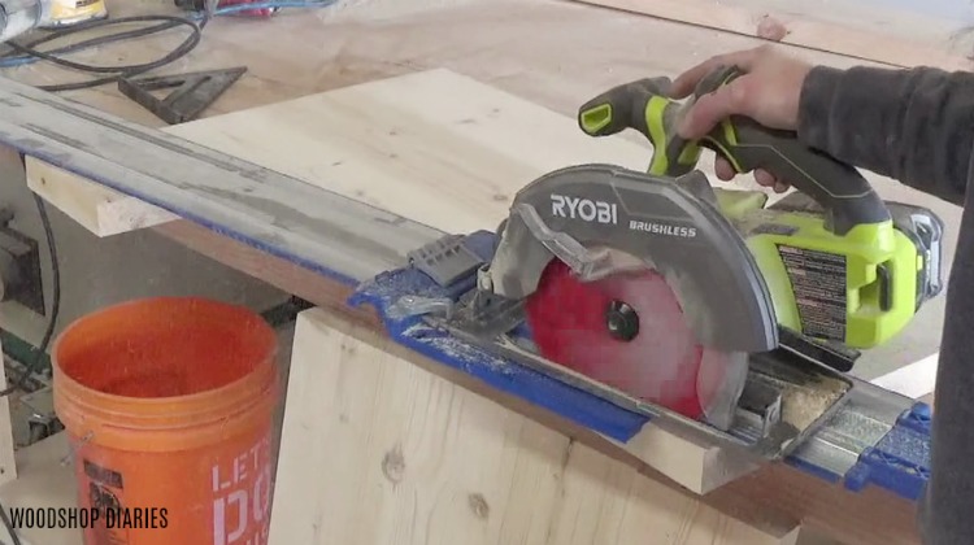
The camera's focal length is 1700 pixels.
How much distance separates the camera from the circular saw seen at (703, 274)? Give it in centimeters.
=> 120.0 cm
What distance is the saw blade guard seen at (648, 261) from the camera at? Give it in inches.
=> 48.2 in
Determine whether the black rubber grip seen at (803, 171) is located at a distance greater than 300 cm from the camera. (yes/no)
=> no
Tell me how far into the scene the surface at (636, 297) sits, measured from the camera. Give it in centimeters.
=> 125.1 cm
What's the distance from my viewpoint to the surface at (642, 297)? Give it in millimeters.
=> 1247 mm
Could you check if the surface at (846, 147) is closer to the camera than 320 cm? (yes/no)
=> yes
